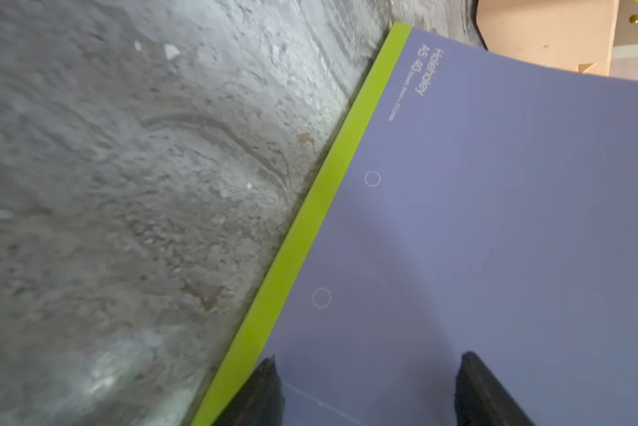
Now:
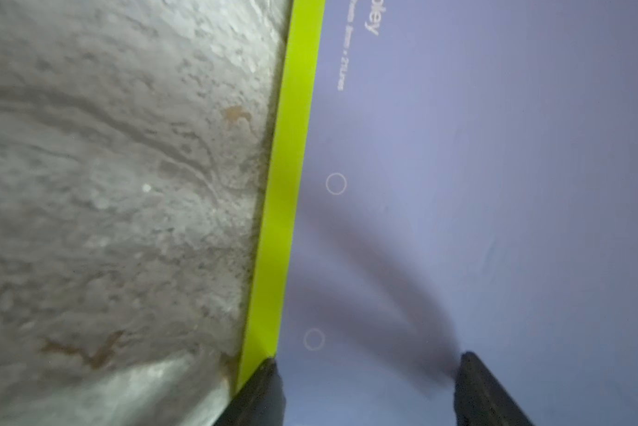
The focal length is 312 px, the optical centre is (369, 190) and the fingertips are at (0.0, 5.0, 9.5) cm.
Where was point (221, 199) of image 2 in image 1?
[290, 199]
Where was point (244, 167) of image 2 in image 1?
[307, 177]
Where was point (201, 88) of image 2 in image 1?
[286, 119]
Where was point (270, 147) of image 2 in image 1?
[322, 163]
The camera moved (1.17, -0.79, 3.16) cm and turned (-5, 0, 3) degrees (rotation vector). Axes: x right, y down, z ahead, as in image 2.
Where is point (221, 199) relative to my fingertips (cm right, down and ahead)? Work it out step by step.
Same point in image 1: (290, 199)
Lens distortion: small
With the camera's turn undone = (290, 199) rotated by (5, 0, -3) degrees = (290, 176)
Disparity in x = 290 − 221 = 69 px
Pixels from centre = 290 − 369 = -79 px
Depth = (focal length × move right − pixels from centre × move ahead) / disparity = (312 × 1.17 − (-79) × 3.16) / 69 = (365.04 − (-249.64)) / 69 = 614.68 / 69 = 8.9 cm
Right of the camera = (x − centre x) × depth / focal length = (221 − 369) × 8.9 / 312 = -4.2 cm
Down from the camera = (y − centre y) × depth / focal length = (199 − 190) × 8.9 / 312 = 0.3 cm
Offset = (right, down, depth) − fingertips = (-4.2, 0.3, 8.9) − (0.0, 5.0, 9.5) = (-4.2, -4.7, -0.6) cm
Between the fingers? no
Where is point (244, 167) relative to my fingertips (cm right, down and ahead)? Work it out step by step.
Same point in image 1: (307, 177)
Lens distortion: small
With the camera's turn undone = (307, 177) rotated by (5, 0, -3) degrees = (305, 153)
Disparity in x = 305 − 244 = 61 px
Pixels from centre = 305 − 369 = -64 px
Depth = (focal length × move right − pixels from centre × move ahead) / disparity = (312 × 1.17 − (-64) × 3.16) / 61 = (365.04 − (-202.24)) / 61 = 567.28 / 61 = 9.3 cm
Right of the camera = (x − centre x) × depth / focal length = (244 − 369) × 9.3 / 312 = -3.7 cm
Down from the camera = (y − centre y) × depth / focal length = (167 − 190) × 9.3 / 312 = -0.7 cm
Offset = (right, down, depth) − fingertips = (-3.7, -0.7, 9.3) − (0.0, 5.0, 9.5) = (-3.7, -5.7, -0.2) cm
Between the fingers? no
